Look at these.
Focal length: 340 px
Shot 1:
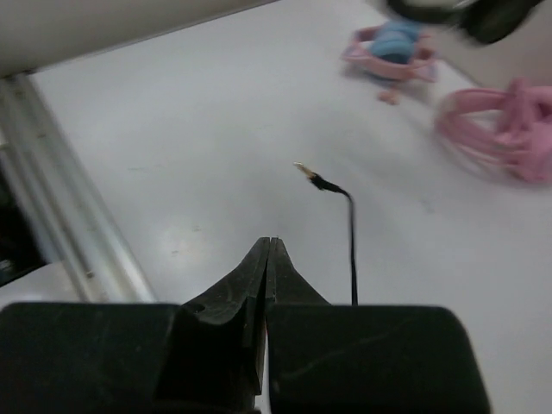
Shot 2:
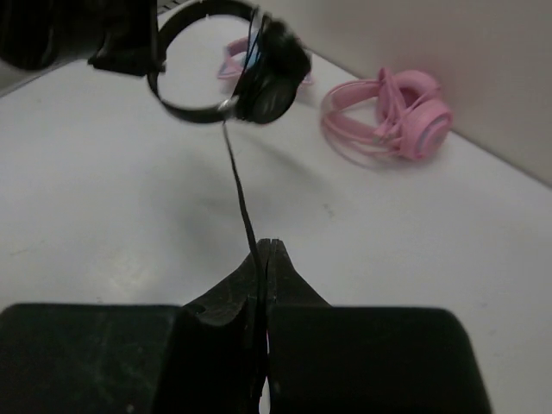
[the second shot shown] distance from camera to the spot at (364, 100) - 66.6 cm.
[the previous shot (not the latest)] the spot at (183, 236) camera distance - 43.5 cm.
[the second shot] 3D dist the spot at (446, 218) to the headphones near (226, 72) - 45.2 cm.
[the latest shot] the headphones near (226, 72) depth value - 60.1 cm.
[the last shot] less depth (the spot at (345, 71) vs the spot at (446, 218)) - The spot at (446, 218).
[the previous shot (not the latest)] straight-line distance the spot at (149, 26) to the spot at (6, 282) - 52.1 cm.
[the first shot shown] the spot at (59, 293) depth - 37.3 cm.
